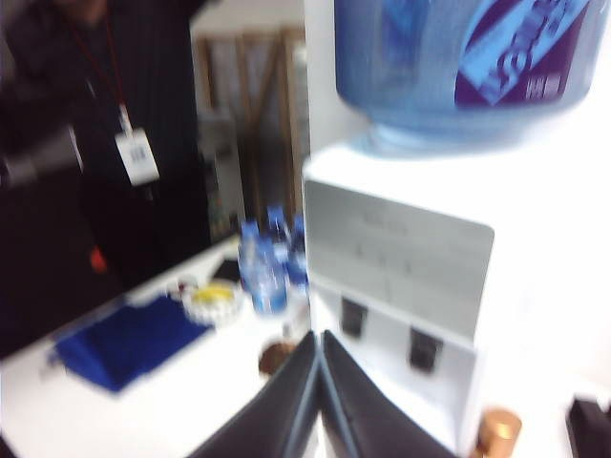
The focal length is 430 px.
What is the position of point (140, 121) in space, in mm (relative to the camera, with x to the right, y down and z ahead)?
(-413, -259, 1059)

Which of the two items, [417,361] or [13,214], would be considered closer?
[417,361]

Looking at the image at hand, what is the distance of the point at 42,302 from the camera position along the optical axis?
6.769 feet

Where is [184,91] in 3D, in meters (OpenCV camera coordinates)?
(-0.326, -0.355, 1.127)

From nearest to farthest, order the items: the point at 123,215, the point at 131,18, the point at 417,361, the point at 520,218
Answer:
the point at 520,218 → the point at 417,361 → the point at 131,18 → the point at 123,215

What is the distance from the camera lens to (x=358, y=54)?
1.414 ft

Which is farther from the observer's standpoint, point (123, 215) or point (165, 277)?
point (123, 215)

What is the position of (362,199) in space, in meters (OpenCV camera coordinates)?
(0.055, -0.030, 0.464)

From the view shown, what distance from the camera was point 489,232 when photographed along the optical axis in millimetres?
387

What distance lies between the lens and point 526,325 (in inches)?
25.90

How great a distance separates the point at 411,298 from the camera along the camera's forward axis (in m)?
0.478

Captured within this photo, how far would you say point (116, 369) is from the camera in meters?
0.712

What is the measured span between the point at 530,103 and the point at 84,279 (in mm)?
2322

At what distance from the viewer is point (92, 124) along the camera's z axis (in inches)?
39.53

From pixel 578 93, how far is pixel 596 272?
319 mm

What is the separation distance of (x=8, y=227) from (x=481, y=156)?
2.960m

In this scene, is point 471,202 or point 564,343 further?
point 564,343

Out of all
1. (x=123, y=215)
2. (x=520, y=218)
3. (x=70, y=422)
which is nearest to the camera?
(x=520, y=218)

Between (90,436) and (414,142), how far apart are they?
0.604 metres

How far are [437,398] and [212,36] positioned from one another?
6.884 feet

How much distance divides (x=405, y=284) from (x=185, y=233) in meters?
0.957

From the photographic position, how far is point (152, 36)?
100.0cm

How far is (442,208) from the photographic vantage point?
40.7 centimetres
